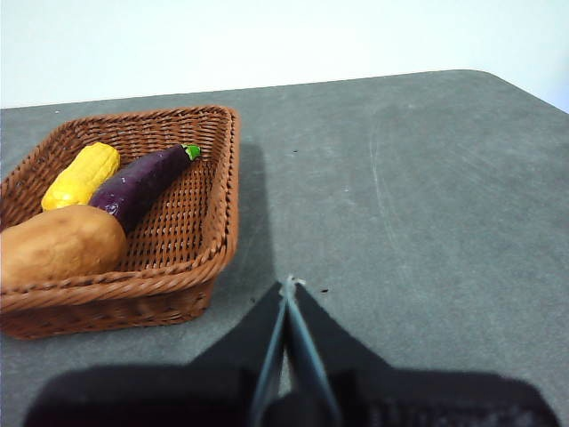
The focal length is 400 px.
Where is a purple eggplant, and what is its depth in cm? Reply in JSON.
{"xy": [140, 182], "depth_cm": 34.2}
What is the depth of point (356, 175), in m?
0.43
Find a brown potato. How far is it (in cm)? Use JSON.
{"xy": [58, 245], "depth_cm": 25.0}
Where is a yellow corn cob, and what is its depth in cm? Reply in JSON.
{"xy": [83, 174], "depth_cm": 34.8}
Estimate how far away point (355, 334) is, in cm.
26.0
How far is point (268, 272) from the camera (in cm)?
31.2
